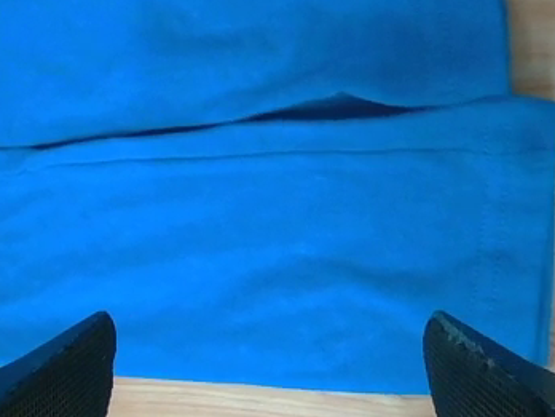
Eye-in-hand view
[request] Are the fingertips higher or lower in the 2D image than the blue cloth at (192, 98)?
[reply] The fingertips are lower in the 2D image.
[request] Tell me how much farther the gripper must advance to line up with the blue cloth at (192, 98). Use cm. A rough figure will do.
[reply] That'd be 10 cm.
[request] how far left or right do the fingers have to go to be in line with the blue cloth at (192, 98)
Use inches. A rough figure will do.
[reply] That's 1 in to the left.
